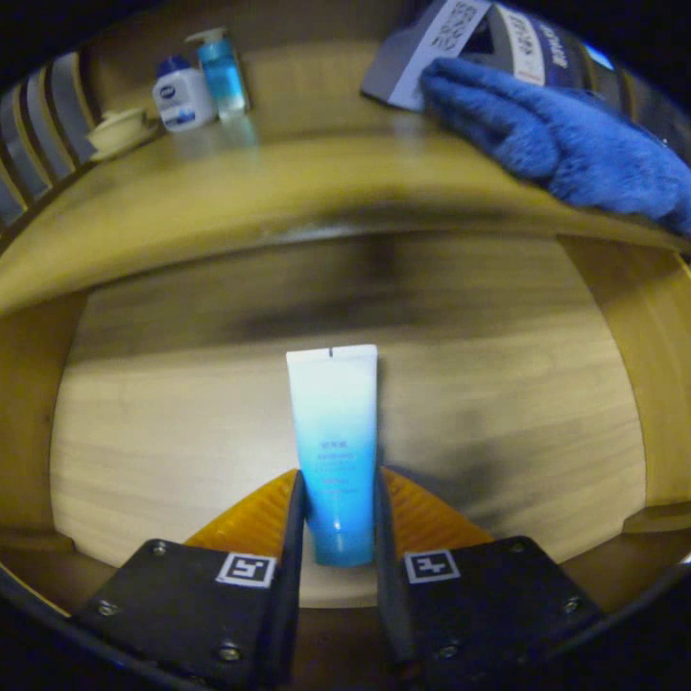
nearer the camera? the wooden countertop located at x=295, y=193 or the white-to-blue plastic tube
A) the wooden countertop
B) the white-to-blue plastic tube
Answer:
A
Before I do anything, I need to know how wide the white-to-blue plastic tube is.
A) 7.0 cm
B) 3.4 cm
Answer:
B
